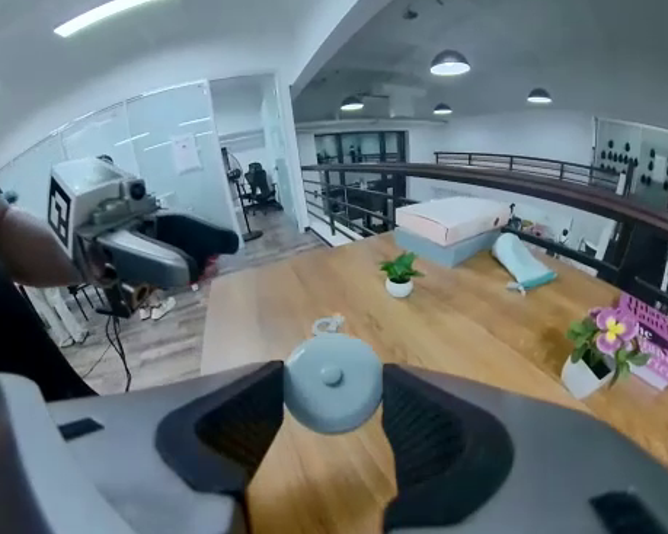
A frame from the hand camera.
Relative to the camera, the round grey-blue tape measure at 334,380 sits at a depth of 9.7 centimeters.
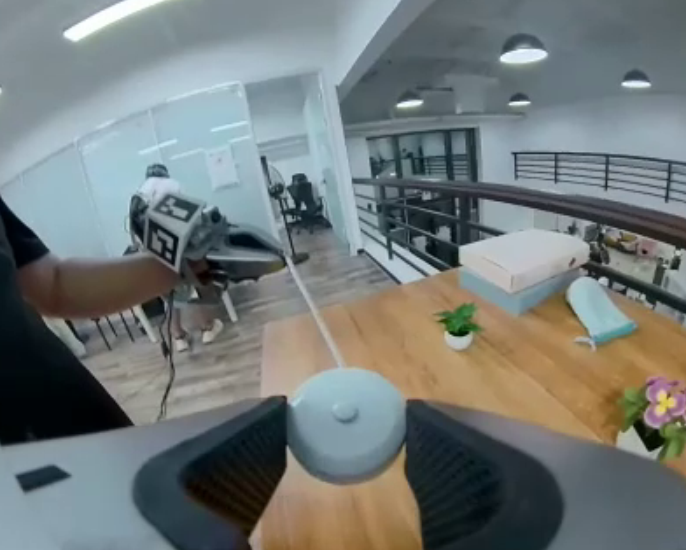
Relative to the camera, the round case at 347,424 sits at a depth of 9.7 centimeters.
